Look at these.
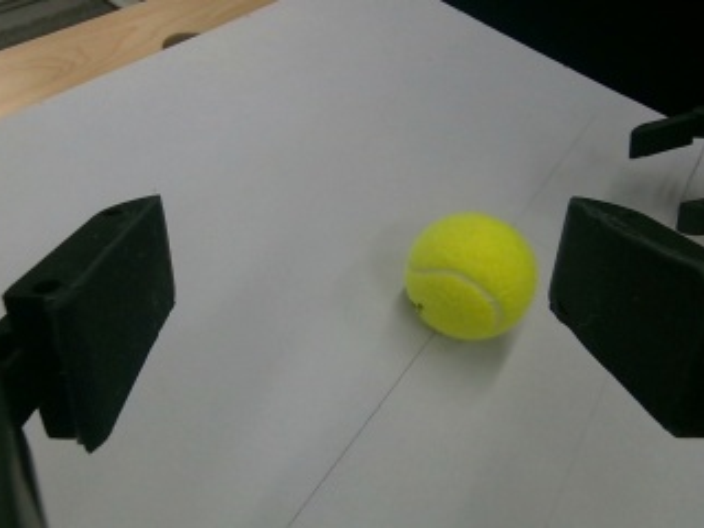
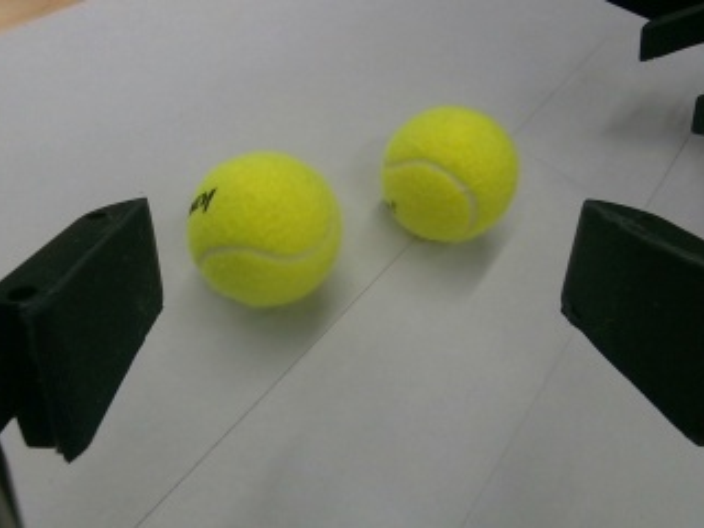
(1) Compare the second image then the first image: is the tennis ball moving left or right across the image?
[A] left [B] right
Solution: [B] right
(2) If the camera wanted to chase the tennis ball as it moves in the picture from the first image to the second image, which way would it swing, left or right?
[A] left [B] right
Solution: [A] left
